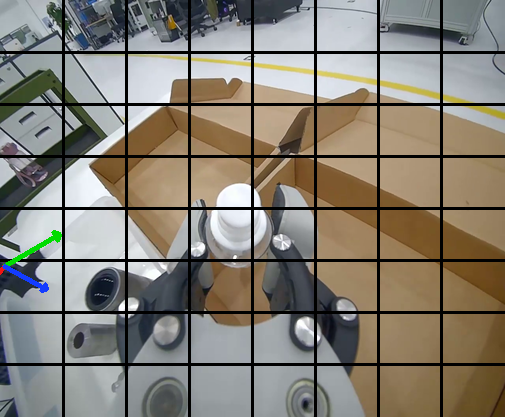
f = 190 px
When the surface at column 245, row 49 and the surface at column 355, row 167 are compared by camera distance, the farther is the surface at column 245, row 49.
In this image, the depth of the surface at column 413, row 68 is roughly 1.5 m.
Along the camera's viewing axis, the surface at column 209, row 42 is 2.9 m out.
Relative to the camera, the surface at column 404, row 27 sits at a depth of 2.0 m.
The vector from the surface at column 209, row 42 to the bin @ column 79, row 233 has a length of 3.6 m.
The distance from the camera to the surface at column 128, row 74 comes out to 2.8 m.
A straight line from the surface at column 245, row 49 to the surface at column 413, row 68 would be 1.9 m long.
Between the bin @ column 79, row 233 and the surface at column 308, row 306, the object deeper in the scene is the bin @ column 79, row 233.
